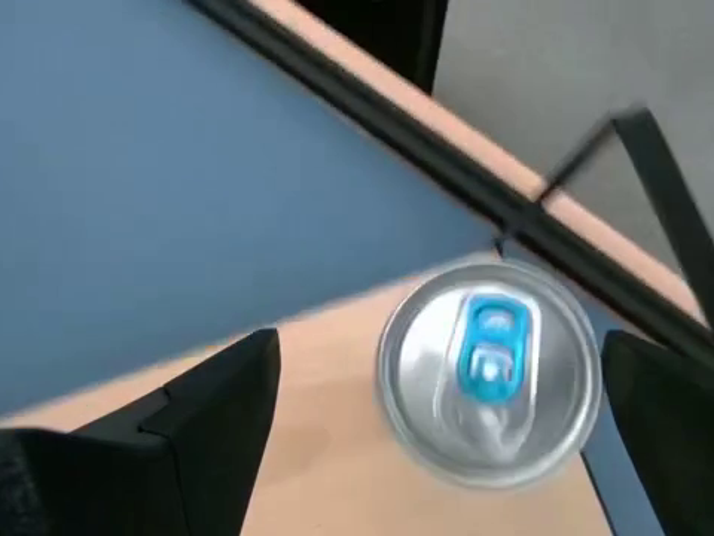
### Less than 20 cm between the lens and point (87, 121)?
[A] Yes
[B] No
[B]

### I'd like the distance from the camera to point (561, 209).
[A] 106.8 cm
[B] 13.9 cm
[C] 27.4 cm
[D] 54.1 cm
[C]

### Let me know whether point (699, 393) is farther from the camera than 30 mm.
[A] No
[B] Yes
[B]

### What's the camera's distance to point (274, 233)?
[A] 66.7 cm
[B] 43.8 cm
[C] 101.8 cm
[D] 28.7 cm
[D]

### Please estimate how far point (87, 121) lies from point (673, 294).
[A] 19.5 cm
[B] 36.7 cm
[B]

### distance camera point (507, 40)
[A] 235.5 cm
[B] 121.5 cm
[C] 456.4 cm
[B]

